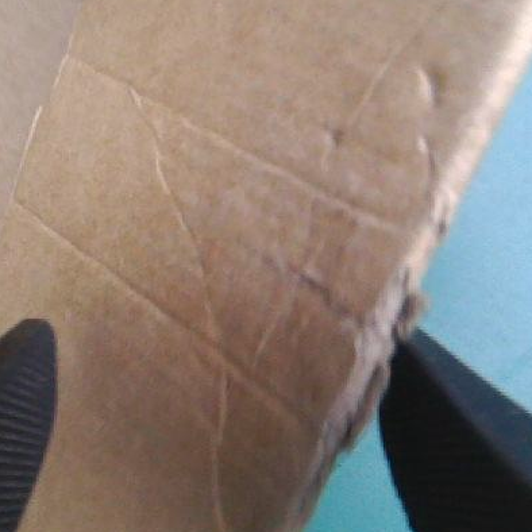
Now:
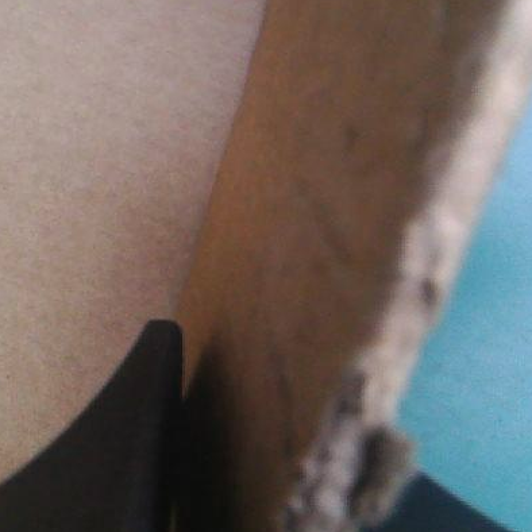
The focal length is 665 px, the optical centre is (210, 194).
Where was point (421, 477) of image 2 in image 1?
on the gripper
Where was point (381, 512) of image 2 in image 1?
on the gripper
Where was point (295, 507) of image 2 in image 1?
on the gripper
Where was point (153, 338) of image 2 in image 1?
on the gripper
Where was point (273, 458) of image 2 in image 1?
on the gripper
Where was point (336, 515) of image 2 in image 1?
on the gripper
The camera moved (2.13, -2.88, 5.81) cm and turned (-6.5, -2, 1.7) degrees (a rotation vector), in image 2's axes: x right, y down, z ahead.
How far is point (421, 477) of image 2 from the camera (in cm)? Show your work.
Same point in image 1: it moves with the camera, so can't triangulate
Depth ≈ 7.4 cm
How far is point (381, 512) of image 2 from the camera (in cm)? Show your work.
Same point in image 1: it moves with the camera, so can't triangulate
Depth ≈ 6.6 cm
